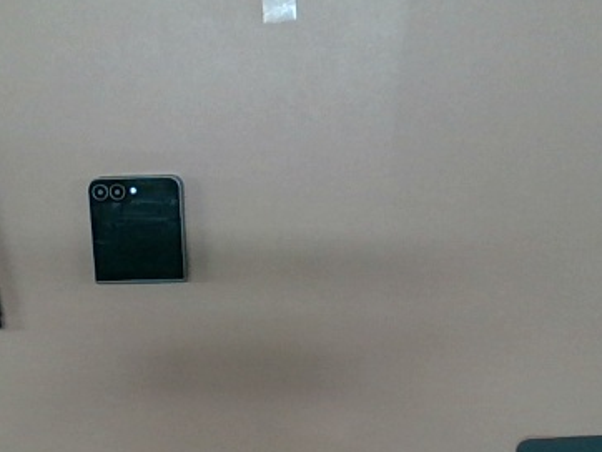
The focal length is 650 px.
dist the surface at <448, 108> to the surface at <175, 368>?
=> Somewhere around 296 millimeters.
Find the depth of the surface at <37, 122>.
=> The depth is 484 millimeters.
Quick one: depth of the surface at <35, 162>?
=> Roughly 489 millimeters from the viewpoint.
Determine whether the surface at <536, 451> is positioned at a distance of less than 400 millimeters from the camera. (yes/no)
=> No.
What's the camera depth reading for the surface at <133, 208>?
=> Approximately 494 millimeters.
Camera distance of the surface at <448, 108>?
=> I'd estimate 504 millimeters.
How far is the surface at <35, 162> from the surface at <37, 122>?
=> It comes to 30 millimeters.
